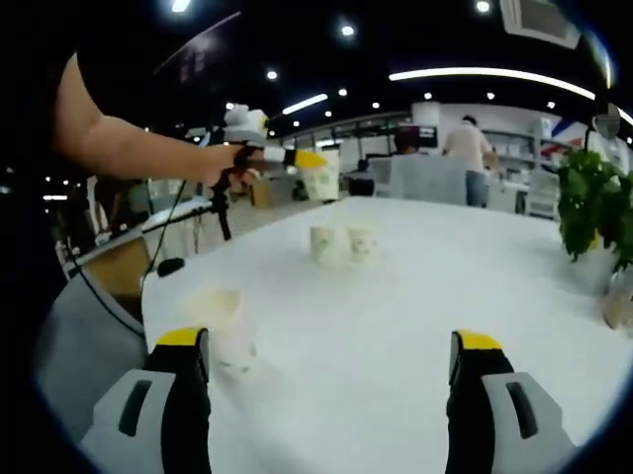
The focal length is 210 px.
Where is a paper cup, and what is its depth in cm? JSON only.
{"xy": [321, 180], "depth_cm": 34.0}
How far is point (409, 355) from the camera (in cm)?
21.1
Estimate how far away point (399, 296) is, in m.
0.327
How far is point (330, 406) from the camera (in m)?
0.162
